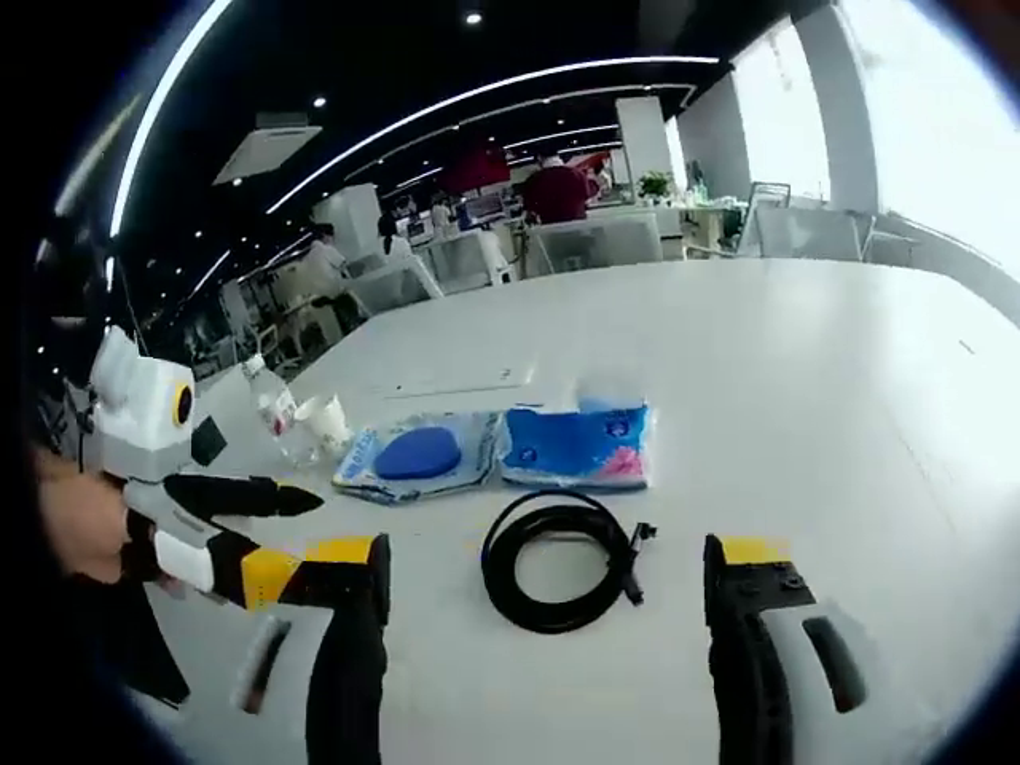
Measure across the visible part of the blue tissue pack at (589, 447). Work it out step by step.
True size ≈ 13.6 cm
Endpoints: (504, 447), (646, 447)
Apparent size = 646 − 504 = 142 px
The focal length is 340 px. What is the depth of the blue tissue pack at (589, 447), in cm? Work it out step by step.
Distance = focal length × true size ÷ apparent size = 340 × 13.6 ÷ 142 = 32.6 cm
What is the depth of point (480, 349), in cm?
61.9
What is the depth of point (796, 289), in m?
0.555
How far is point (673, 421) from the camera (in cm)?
33.9
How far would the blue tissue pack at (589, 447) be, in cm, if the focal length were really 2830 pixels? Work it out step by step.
Distance = focal length × true size ÷ apparent size = 2830 × 13.6 ÷ 142 = 271.0 cm
